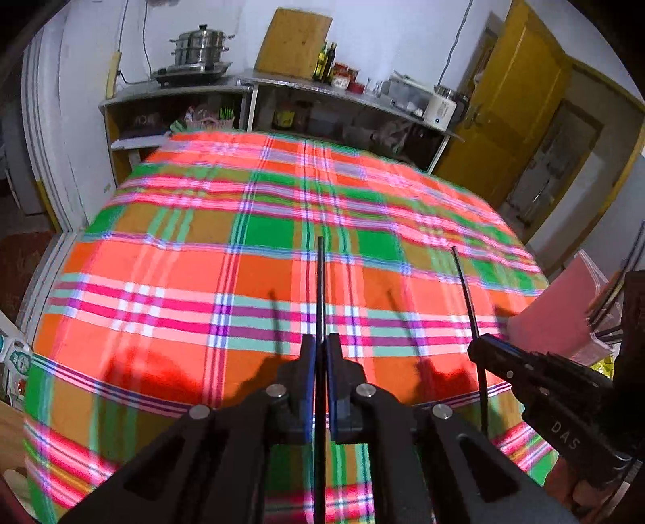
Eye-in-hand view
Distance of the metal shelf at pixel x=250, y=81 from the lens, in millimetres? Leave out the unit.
752
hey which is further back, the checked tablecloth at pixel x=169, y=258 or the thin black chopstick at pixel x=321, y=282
checked tablecloth
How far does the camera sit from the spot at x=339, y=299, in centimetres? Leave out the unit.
20.2
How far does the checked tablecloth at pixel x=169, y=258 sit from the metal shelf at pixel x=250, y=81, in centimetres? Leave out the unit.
98.1
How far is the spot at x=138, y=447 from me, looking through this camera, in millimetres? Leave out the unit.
94
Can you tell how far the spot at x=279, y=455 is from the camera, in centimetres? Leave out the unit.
12.2
